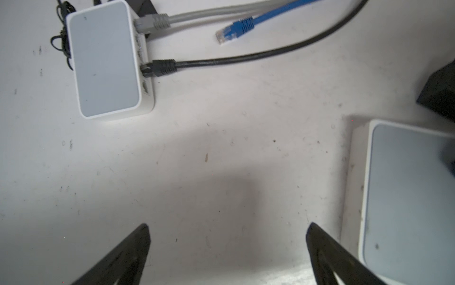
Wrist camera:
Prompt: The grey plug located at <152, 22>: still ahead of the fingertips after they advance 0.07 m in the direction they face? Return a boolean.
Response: True

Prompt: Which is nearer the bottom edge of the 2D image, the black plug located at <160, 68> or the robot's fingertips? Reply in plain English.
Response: The robot's fingertips are nearer the bottom of the 2D image than the black plug located at <160, 68>.

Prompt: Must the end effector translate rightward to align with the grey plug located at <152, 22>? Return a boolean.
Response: False

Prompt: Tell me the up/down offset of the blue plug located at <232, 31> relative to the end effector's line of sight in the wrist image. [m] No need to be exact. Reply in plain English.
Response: In the gripper frame, the blue plug located at <232, 31>'s up/down displacement from the approach line is 0.11 m up.

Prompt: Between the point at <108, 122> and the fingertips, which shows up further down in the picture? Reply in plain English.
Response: The fingertips are further down in the picture.

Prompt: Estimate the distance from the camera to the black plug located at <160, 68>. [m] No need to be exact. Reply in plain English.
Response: The black plug located at <160, 68> is at a depth of 0.16 m.

